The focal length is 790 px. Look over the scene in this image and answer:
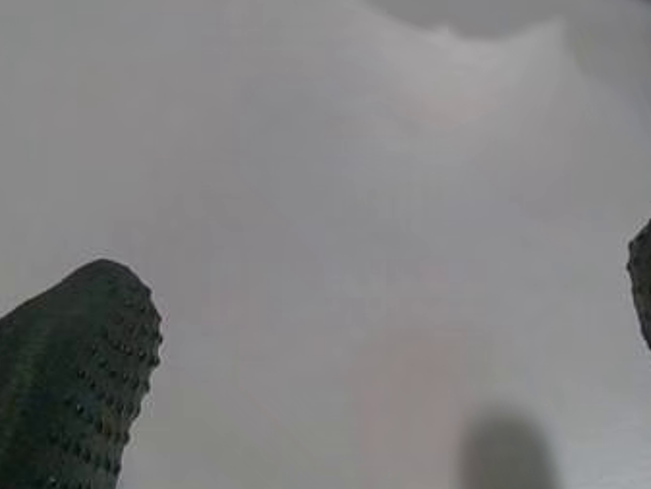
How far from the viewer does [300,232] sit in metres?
0.15

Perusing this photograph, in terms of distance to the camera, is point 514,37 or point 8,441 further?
point 514,37

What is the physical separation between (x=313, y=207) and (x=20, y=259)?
5.8cm

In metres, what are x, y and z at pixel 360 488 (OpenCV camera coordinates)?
(0.005, 0.037, 0.121)

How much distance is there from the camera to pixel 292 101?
177 mm

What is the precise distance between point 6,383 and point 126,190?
97mm

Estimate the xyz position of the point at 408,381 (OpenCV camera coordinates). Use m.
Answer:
(0.014, 0.023, 0.132)

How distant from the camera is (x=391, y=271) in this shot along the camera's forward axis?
0.479 feet

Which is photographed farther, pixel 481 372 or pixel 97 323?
pixel 481 372

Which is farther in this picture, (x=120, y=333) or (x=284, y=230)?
(x=284, y=230)

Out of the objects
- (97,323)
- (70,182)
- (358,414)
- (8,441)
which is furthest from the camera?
(70,182)

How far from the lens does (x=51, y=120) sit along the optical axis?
0.575 feet

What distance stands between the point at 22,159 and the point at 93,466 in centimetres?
10.5

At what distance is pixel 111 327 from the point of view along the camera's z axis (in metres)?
0.09

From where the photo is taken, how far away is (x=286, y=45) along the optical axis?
189 millimetres

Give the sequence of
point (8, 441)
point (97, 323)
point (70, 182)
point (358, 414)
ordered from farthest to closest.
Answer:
1. point (70, 182)
2. point (358, 414)
3. point (97, 323)
4. point (8, 441)

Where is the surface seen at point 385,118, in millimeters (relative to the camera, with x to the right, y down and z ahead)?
(13, -28, 172)

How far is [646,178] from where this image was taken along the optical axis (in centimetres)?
15.8

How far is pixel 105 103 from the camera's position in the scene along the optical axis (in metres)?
0.18

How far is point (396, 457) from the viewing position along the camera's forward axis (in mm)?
124

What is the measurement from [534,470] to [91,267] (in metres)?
0.07

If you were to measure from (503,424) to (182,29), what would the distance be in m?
0.12

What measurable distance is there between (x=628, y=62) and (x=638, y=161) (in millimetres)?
32
